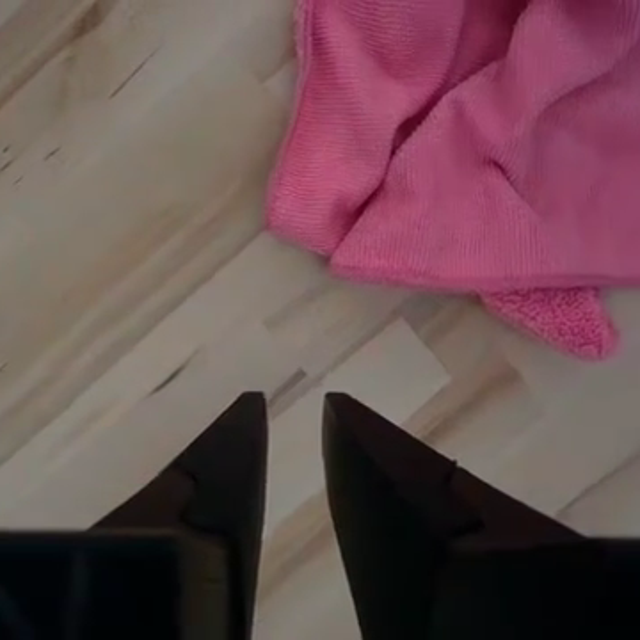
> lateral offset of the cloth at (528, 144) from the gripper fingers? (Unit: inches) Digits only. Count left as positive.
-4.0
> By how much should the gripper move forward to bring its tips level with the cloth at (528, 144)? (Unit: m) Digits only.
0.145
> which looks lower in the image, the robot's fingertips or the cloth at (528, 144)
the robot's fingertips
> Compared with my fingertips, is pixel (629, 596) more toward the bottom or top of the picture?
bottom
